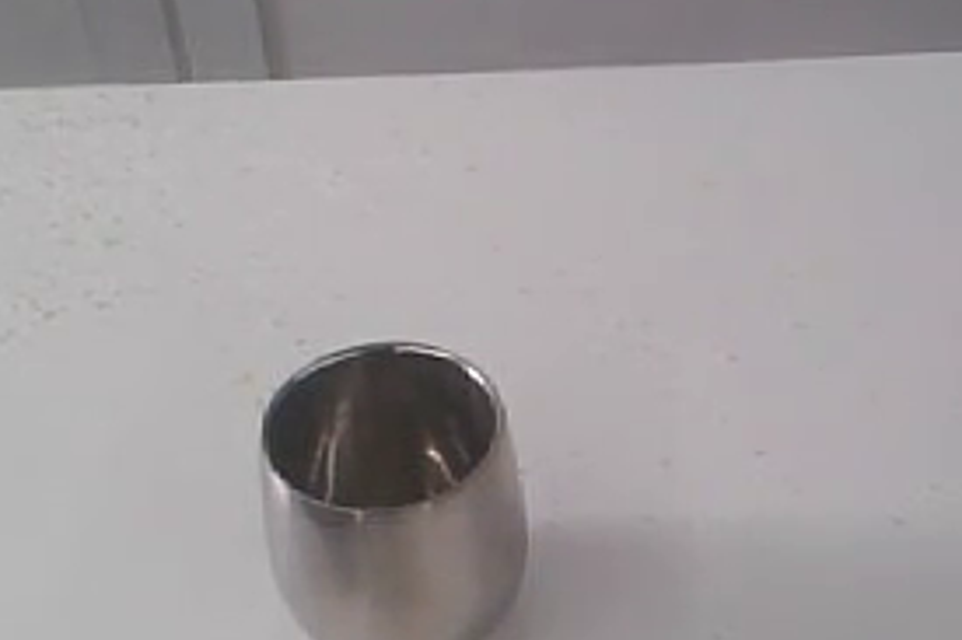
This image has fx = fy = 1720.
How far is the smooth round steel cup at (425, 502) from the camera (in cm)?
47.2
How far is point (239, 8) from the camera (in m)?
1.15
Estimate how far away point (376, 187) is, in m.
0.67
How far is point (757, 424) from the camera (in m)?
0.56
